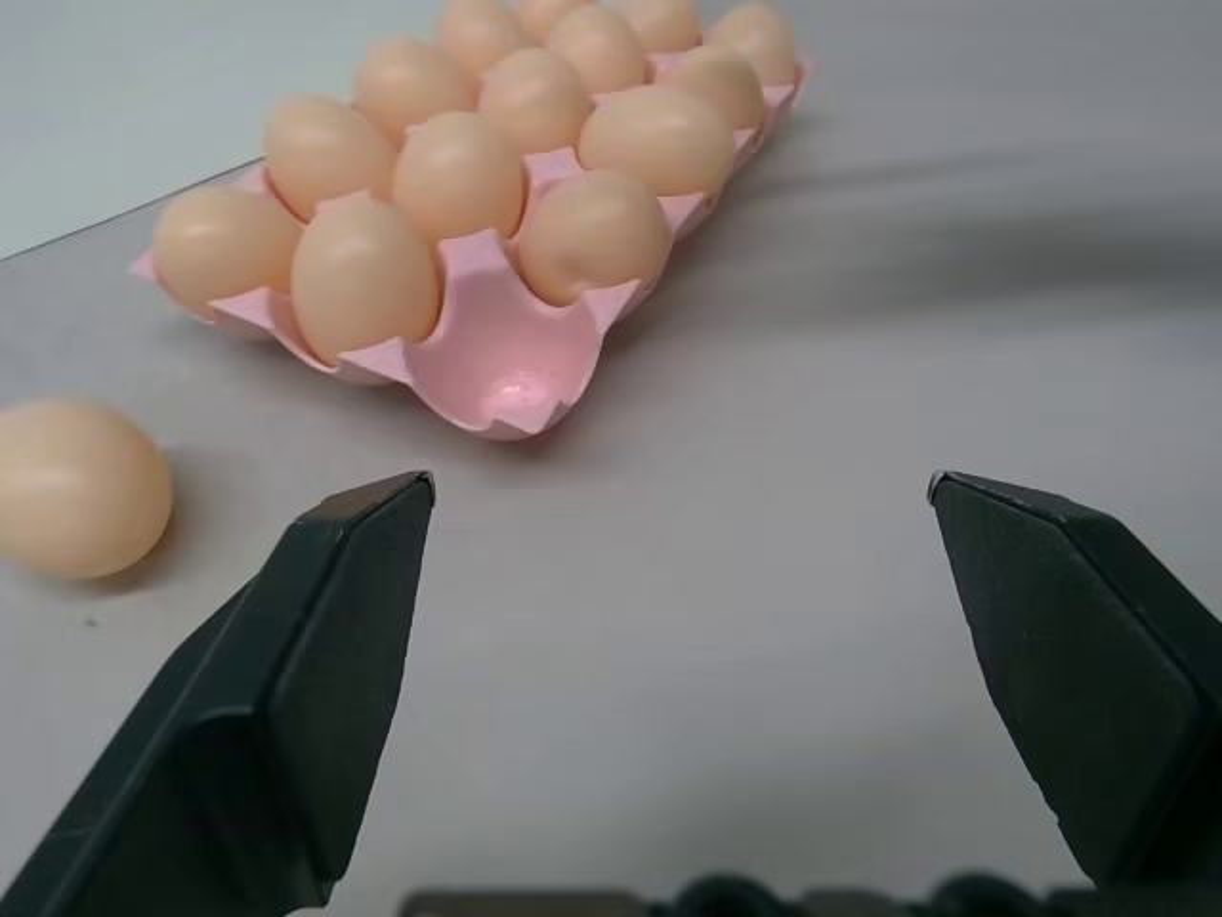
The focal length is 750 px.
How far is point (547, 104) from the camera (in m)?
0.241
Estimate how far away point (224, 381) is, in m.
0.223
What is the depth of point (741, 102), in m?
0.252
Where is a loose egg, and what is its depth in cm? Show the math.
Location: (77, 486)
Edges: (87, 402), (87, 579)
Size in pixels = 579 - 402 = 177 px
True size: about 4.1 cm
Distance = focal length * true size / size in pixels = 750 * 4.1 / 177 = 17.4 cm
